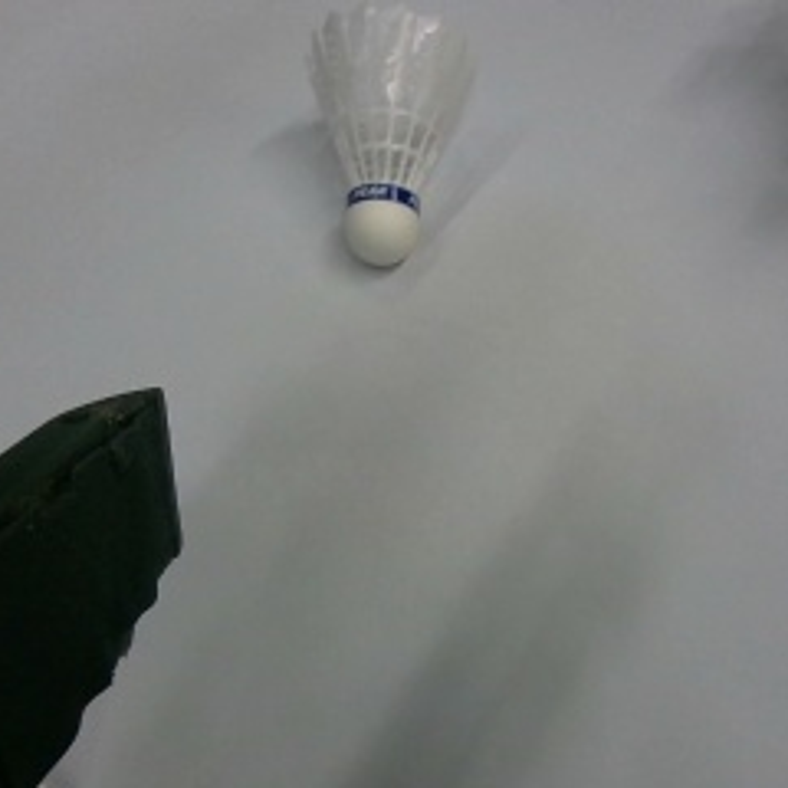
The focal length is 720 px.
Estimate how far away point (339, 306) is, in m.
0.248
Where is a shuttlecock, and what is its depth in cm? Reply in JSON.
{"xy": [385, 126], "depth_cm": 24.2}
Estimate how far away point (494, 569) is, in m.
0.208
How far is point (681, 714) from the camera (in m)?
0.192
